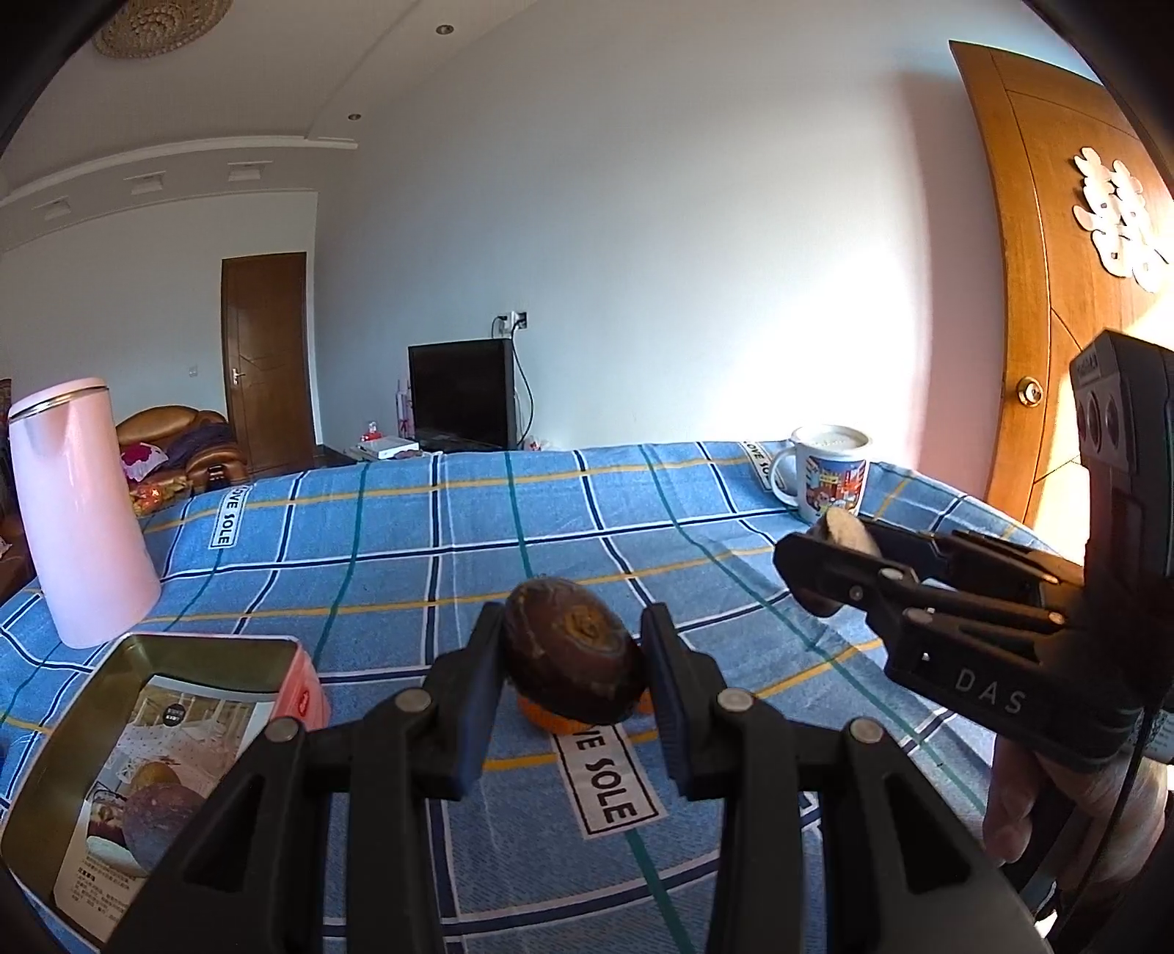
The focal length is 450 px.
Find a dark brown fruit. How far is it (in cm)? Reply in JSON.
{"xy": [572, 657], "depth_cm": 9.8}
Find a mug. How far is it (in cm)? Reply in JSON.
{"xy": [829, 455], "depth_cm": 40.5}
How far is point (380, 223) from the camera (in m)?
2.356
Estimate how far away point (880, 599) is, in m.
0.107
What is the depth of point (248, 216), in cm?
266.2
